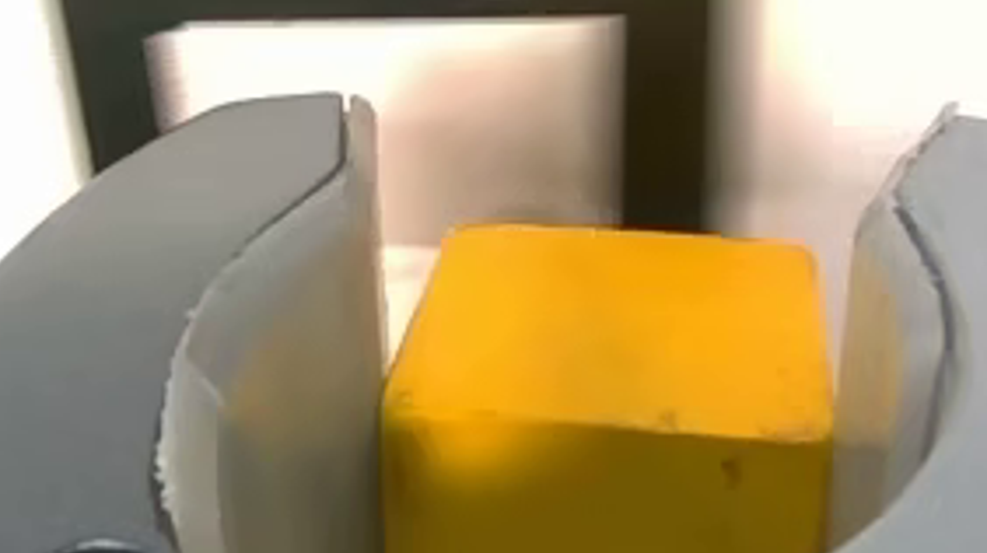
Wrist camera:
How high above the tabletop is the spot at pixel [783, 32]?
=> 0.0 cm
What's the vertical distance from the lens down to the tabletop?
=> 18.0 cm
